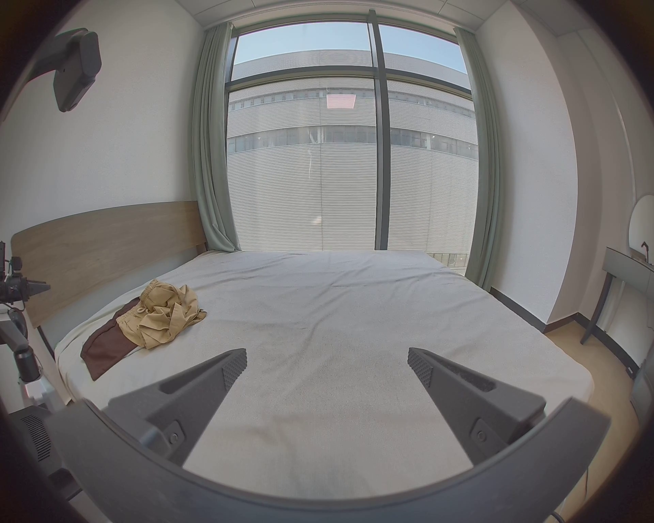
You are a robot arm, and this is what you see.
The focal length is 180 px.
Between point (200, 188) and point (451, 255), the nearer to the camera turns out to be point (200, 188).
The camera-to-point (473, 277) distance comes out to 1.39 m.
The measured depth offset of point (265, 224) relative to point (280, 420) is 1.28 m.
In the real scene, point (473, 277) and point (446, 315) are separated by 1.28 m, point to point.
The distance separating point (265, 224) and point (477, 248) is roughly 1.97 m.
